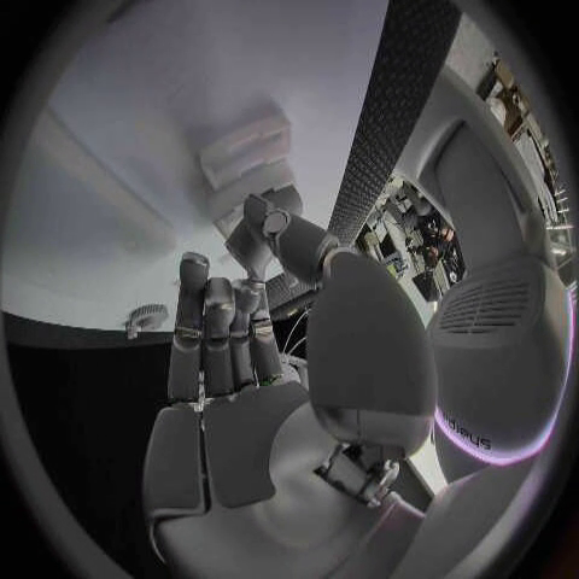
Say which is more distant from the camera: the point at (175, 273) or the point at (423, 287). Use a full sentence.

In this photo, of the point at (175, 273) and the point at (423, 287), the more distant one is the point at (423, 287).

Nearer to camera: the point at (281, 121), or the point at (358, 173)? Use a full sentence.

Comparing the point at (281, 121) and the point at (358, 173), the smaller distance from the camera belongs to the point at (281, 121).

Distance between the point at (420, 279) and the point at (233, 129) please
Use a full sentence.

distance from the point at (420, 279) to the point at (233, 129) is roughly 295.6 centimetres

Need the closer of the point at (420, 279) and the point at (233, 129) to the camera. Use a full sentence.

Measured from the camera, the closer of the point at (420, 279) and the point at (233, 129) is the point at (233, 129).

